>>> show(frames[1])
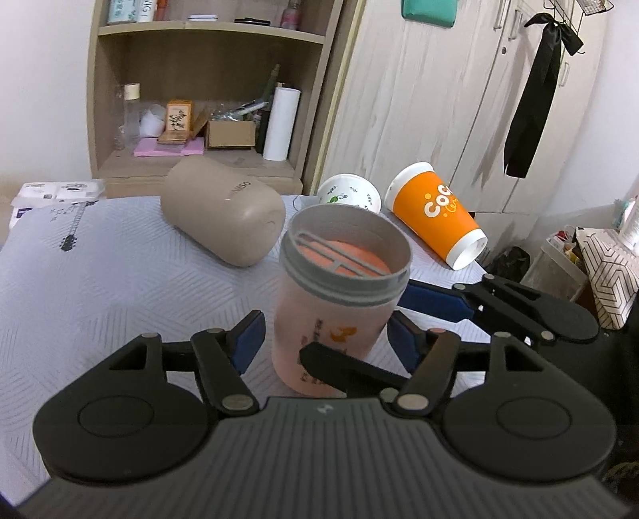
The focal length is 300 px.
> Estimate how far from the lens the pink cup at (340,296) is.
Around 114 millimeters.
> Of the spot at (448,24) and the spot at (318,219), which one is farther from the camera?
The spot at (448,24) is farther.
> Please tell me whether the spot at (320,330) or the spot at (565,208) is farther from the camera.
The spot at (565,208), it's more distant.
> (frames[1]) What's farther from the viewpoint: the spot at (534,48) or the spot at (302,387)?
The more distant is the spot at (534,48).
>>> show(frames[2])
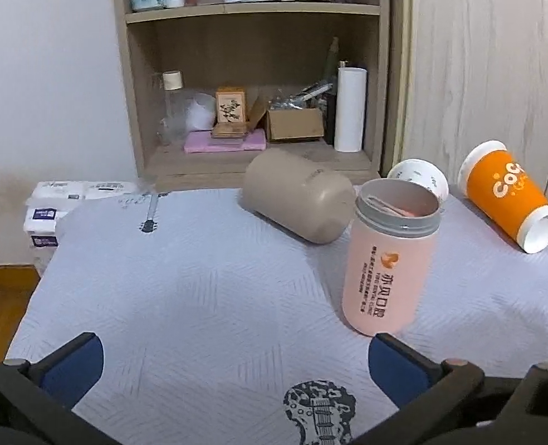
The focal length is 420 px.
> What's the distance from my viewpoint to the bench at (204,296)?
It's about 355 millimeters away.
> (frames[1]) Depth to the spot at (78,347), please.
The spot at (78,347) sits about 149 millimeters away.
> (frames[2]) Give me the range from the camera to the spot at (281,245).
424 millimeters, roughly.
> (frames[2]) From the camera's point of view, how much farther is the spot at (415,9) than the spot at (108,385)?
343 millimeters.
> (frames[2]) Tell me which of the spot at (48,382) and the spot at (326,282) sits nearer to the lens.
The spot at (48,382) is nearer the lens.
